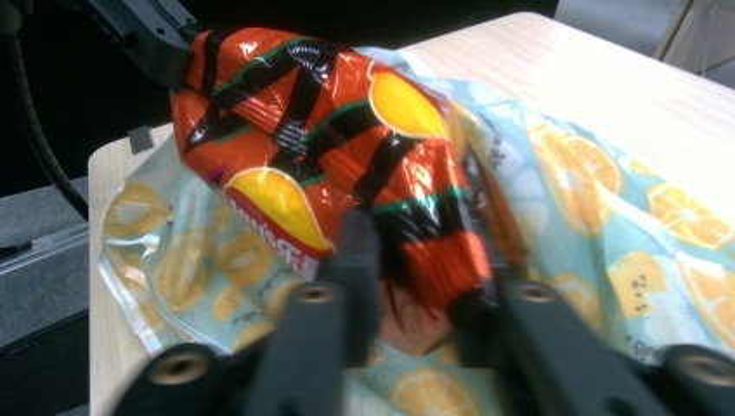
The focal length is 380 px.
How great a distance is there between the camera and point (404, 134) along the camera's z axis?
4.33 inches

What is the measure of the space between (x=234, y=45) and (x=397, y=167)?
0.260 ft

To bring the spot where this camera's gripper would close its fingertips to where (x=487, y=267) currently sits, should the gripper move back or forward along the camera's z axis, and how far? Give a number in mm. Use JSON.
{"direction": "back", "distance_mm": 30}

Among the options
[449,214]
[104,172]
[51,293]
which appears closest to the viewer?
[449,214]

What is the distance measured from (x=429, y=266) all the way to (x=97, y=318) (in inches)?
10.22

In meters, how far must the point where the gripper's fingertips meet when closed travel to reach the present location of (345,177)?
0.02

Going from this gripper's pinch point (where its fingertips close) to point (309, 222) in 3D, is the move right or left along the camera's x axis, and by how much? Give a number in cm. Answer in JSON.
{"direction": "left", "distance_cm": 2.7}

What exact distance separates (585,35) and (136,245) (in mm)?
553

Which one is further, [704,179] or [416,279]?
[704,179]

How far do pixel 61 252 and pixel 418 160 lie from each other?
1473mm

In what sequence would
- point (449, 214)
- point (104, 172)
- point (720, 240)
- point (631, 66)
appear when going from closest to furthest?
point (449, 214) < point (720, 240) < point (104, 172) < point (631, 66)

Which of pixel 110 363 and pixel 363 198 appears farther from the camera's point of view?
pixel 110 363

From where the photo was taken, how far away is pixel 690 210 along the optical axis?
246 millimetres

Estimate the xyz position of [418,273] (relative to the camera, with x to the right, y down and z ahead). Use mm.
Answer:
(13, 16, 91)

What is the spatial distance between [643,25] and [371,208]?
214.8 cm

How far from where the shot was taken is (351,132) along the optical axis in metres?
0.12

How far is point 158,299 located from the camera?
9.59 inches

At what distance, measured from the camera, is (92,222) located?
312mm

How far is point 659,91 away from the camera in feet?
1.27

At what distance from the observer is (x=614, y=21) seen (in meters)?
1.74

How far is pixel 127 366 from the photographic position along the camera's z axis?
227 millimetres

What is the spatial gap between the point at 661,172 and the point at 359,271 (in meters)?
0.34

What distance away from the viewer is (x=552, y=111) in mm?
373

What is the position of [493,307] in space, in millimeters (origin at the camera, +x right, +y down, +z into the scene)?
(25, 20, 75)

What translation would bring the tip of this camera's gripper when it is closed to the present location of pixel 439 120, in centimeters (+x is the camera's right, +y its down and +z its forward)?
(1.4, -3.4, 0.6)

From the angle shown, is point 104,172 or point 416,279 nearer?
point 416,279

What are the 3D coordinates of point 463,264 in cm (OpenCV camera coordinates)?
(2.2, 1.3, 8.5)
